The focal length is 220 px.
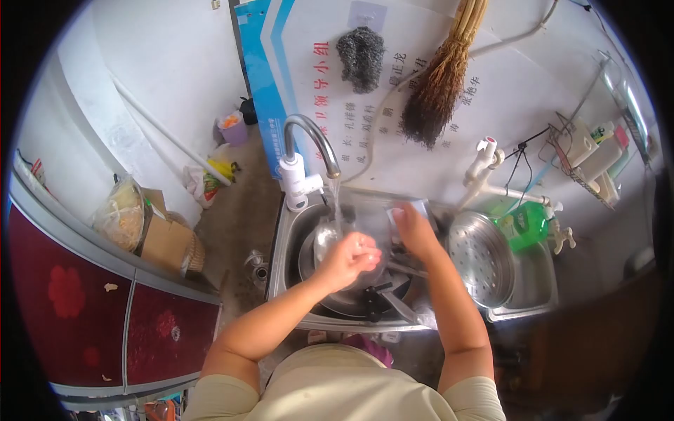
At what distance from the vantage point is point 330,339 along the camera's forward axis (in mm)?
1147

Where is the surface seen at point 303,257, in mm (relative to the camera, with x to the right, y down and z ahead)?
(-103, 97, 598)

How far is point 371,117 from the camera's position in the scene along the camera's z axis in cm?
40.6

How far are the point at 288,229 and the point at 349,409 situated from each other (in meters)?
0.45

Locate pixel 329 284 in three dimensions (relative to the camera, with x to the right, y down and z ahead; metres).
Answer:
(-0.016, 0.095, 0.320)

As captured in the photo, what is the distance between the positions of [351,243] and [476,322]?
25.5 cm

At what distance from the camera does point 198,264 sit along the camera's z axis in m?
1.20

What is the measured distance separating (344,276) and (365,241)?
0.253ft

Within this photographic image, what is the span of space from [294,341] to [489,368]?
3.767 feet

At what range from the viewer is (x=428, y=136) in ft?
1.14

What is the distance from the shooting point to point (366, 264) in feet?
1.17

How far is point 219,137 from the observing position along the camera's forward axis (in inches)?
67.63

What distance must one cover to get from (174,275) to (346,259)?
0.99m

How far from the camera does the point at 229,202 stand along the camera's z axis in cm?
153.3

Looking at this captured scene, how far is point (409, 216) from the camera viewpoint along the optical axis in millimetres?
387

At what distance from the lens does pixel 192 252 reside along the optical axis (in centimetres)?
108.2

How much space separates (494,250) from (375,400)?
58.8cm

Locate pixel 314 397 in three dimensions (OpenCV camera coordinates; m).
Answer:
(-0.029, 0.201, 0.187)
